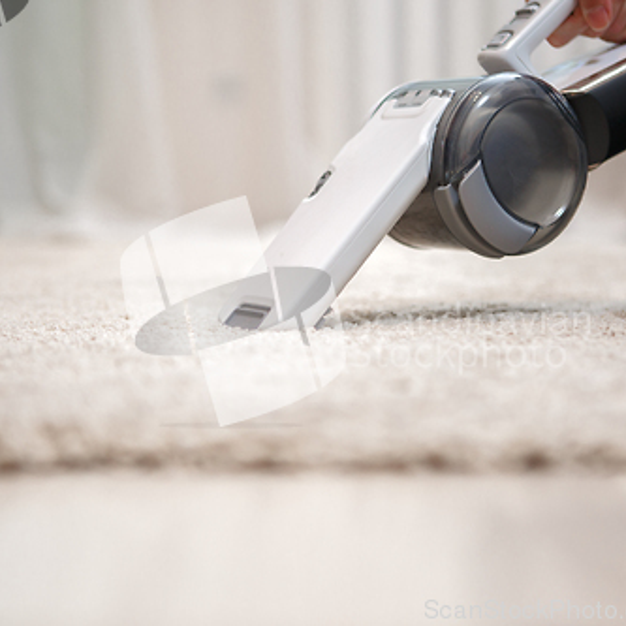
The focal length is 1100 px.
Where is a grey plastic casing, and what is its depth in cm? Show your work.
Location: (499, 168)
Edge pixels: (448, 247), (549, 85)
Span in the image = sqrt((549 - 448)^2 + (247 - 85)^2) = 191 px
Real span: about 13.1 cm
Distance from the camera = focal length * real span / span in the image = 1100 * 13.1 / 191 = 75.4 cm
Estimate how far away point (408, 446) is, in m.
0.491
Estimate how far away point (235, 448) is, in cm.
49.4
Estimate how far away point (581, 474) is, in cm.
48.5
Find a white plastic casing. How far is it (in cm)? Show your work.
Location: (358, 200)
Edge pixels: (260, 328), (440, 93)
Span in the image = sqrt((440 - 260)^2 + (328 - 93)^2) = 296 px
Real span: about 19.9 cm
Distance from the camera = focal length * real span / span in the image = 1100 * 19.9 / 296 = 74.0 cm
